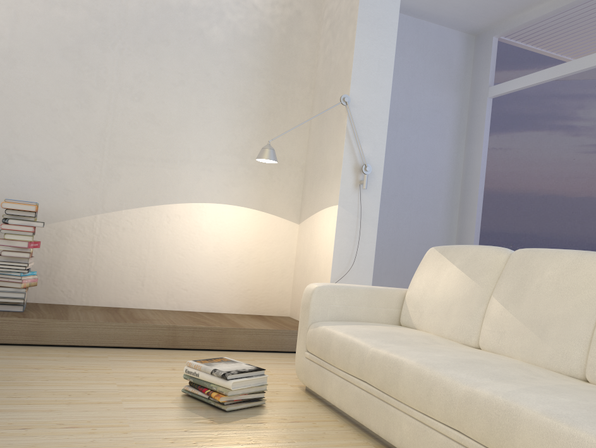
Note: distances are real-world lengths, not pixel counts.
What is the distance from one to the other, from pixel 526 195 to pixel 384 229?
4.22m

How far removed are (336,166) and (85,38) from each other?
206cm

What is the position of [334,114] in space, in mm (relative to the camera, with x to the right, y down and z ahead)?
(284, -843, 4336)

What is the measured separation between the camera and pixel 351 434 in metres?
2.32

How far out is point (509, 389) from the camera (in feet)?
5.69

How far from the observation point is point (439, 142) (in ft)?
22.1

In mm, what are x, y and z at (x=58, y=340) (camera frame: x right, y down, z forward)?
(-1442, 702, 3387)

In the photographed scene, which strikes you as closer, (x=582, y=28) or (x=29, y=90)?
(x=29, y=90)

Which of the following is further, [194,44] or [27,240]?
[194,44]

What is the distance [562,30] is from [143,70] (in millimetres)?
4743

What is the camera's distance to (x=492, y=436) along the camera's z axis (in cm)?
165

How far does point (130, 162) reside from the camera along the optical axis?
4231mm

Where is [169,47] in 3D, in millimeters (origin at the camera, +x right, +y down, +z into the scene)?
(-993, -1361, 4336)

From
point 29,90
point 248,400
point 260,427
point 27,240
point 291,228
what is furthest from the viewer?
point 291,228

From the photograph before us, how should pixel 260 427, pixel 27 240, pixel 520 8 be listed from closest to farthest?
pixel 260 427 < pixel 27 240 < pixel 520 8

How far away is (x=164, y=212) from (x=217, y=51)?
135 centimetres

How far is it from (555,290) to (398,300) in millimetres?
1058

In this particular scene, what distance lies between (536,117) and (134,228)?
25.2ft

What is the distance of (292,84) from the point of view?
15.5 feet

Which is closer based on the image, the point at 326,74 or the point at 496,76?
the point at 326,74

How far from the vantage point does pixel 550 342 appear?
218cm

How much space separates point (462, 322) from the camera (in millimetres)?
2673

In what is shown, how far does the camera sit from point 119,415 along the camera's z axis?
88.9 inches
